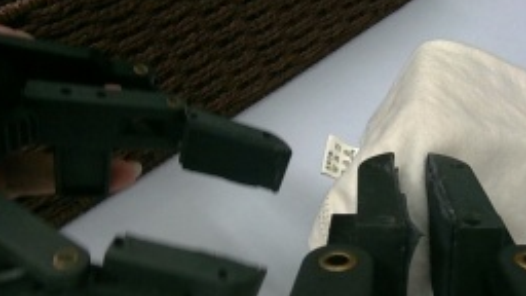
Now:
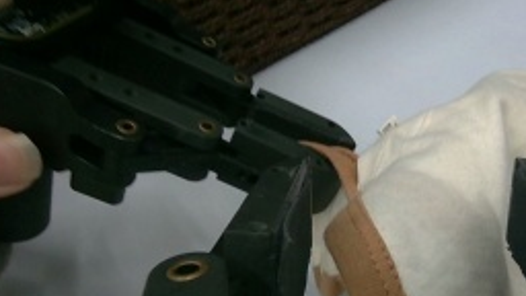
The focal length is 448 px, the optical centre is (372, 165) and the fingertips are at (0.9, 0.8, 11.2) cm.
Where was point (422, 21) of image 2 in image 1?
[382, 62]
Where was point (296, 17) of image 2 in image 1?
[256, 68]
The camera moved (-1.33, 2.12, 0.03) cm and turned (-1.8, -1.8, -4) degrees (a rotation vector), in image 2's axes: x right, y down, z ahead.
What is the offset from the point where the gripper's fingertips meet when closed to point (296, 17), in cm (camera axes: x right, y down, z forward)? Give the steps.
Match in image 1: (256, 68)
Lens distortion: small
Without the rotation = (256, 68) rotated by (1.8, 1.8, 4) degrees = (278, 47)
Shift in y = 47 - 17 = 30 px
Pixels from centre = 47 - 165 = -118 px
Depth = (focal length * move down - pixels from centre * move ahead) / shift = (448 * 2.12 - (-118) * 0.03) / 30 = (949.76 - (-3.54)) / 30 = 953.3 / 30 = 31.8 cm
Right of the camera = (x - centre x) * depth / focal length = (296 - 372) * 31.8 / 448 = -5.4 cm
Down from the camera = (y - centre y) * depth / focal length = (17 - 165) * 31.8 / 448 = -10.5 cm
From the fingertips = (right, down, depth) - fingertips = (-5.4, -10.5, 31.8) - (0.9, 0.8, 11.2) = (-6.3, -11.3, 20.6) cm
Between the fingers? no
